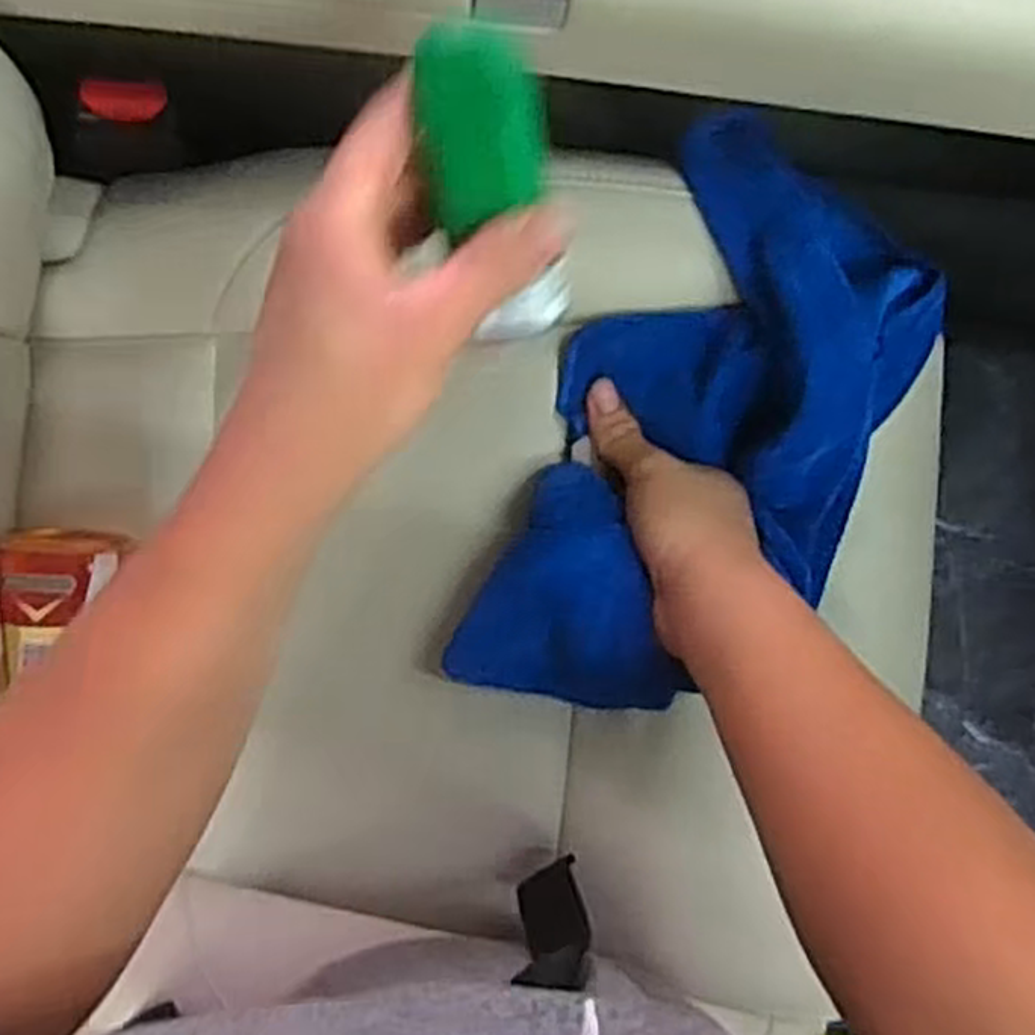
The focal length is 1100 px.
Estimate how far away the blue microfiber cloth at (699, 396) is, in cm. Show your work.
Opposite edges: (753, 116), (491, 688)
Actual size ≈ 30.7 cm
Size in pixels = √((753 - 491)² + (688 - 116)²) = 629 px
Distance = focal length × actual size / size in pixels = 1100 × 30.7 / 629 = 53.7 cm
